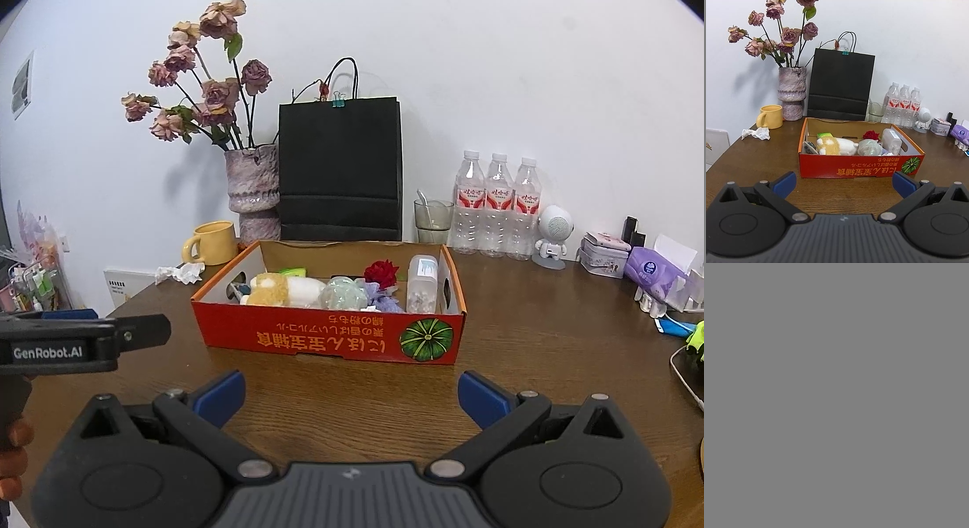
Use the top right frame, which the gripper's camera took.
How much further from the lens than the pale green ball seen at <870, 149> is the yellow mug seen at <771, 119>?
A) 26.7 cm B) 16.6 cm
Answer: B)
Camera distance of the crumpled tissue seen at <756, 133>?
A) 34.5 cm B) 24.5 cm C) 48.6 cm
Answer: C)
What's the 3D distance the pale green ball seen at <870, 149> to the yellow mug seen at <771, 119>?
A) 21.0 cm B) 6.1 cm C) 38.9 cm D) 11.3 cm
Answer: C)
how far past the plush toy seen at <837, 147> is the black paper bag seen at <841, 87>, depth-wise
A) 20.7 cm B) 74.3 cm C) 10.9 cm D) 39.2 cm
Answer: A)
What is the depth value of the red cardboard box seen at <861, 168>?
A) 66.0 cm B) 34.4 cm
Answer: B)
What's the range from the camera to the spot at <864, 74>?
A) 32.4 cm B) 58.1 cm C) 104.4 cm
Answer: B)
Depth of the spot at <761, 86> from the viewer?
A) 33.7 cm B) 146.4 cm C) 305.0 cm D) 70.3 cm
Answer: D)
